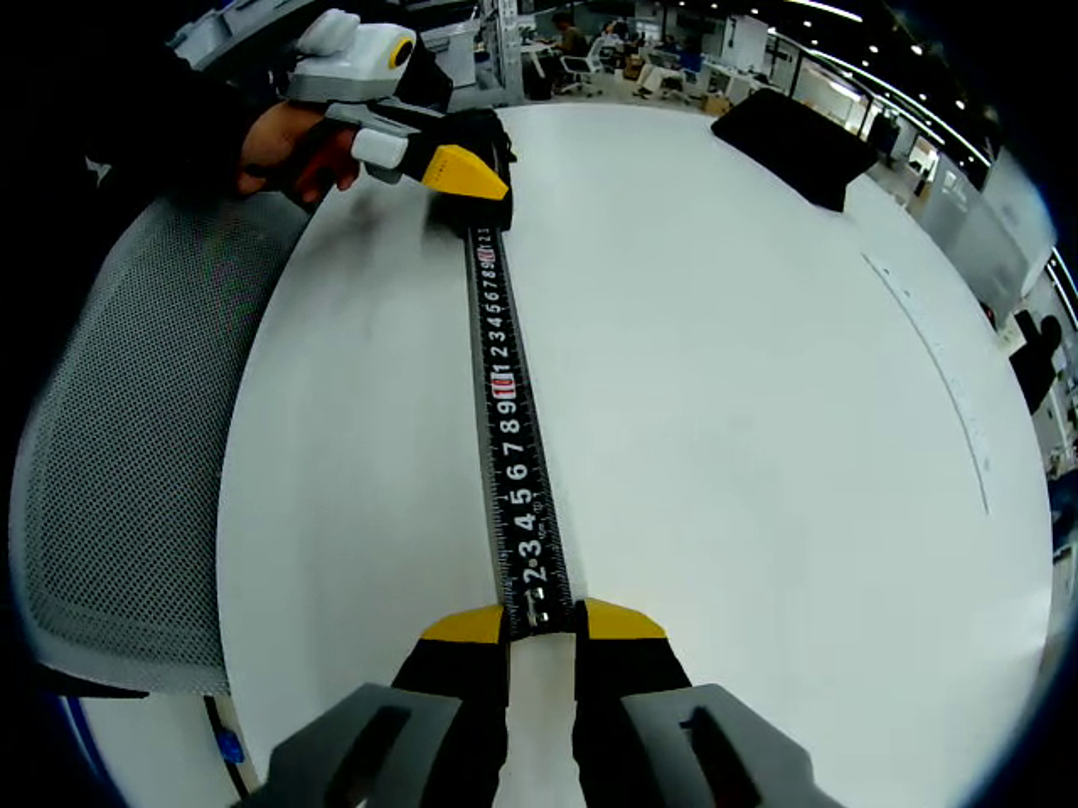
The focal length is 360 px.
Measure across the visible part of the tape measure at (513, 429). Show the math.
True size ~ 2.4 cm
Edges: (481, 436), (537, 425)
Size in the image = sqrt((537 - 481)**2 + (436 - 425)**2) = 57 px
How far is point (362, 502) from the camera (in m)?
0.140
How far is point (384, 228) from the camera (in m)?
0.226
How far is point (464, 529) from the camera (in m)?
0.134
